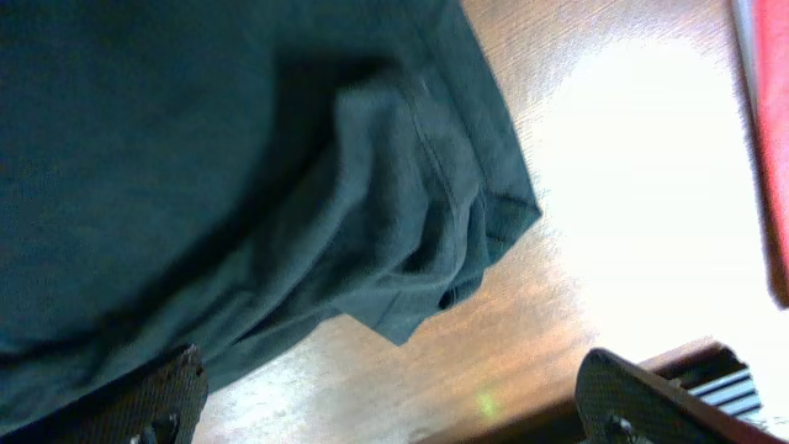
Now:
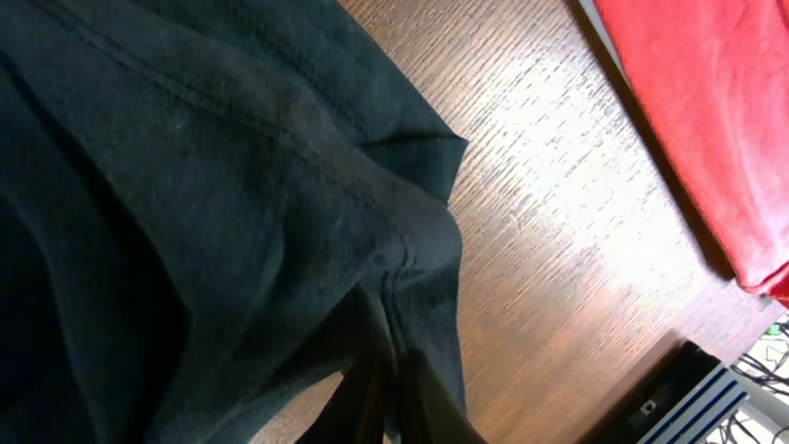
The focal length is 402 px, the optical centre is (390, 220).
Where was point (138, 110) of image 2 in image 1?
[440, 39]
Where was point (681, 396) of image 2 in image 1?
[705, 382]
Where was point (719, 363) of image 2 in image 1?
[744, 369]
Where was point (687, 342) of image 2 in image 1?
[725, 346]
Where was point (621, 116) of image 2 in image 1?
[743, 140]
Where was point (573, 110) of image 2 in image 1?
[706, 124]
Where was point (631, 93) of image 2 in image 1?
[758, 125]
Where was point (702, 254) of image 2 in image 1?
[771, 277]
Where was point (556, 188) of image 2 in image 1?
[670, 177]
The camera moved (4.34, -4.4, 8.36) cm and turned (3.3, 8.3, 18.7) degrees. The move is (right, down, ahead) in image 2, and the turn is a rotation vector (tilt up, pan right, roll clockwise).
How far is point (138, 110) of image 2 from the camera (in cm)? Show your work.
Match in image 1: (440, 39)
Lens distortion: small
Without the rotation = (440, 39) rotated by (-3.3, -8.3, -18.7) degrees = (326, 68)
Shift in x = 326 - 138 = 188 px
Pixels from centre = 326 - 390 = -64 px
Depth = (focal length * move right - pixels from centre * move ahead) / shift = (402 * 4.34 - (-64) * 8.36) / 188 = (1744.68 - (-535.04)) / 188 = 2279.72 / 188 = 12.1 cm
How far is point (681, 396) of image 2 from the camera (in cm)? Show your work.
Match in image 1: (705, 382)
Lens distortion: small
Without the rotation = (705, 382) rotated by (-3.3, -8.3, -18.7) degrees = (659, 299)
Shift in y = 299 - 396 = -97 px
Pixels from centre = 299 - 220 = 79 px
Depth = (focal length * move down - pixels from centre * move ahead) / shift = (402 * (-4.4) - 79 * 8.36) / (-97) = (-1768.8 - 660.44) / (-97) = -2429.24 / (-97) = 25.0 cm
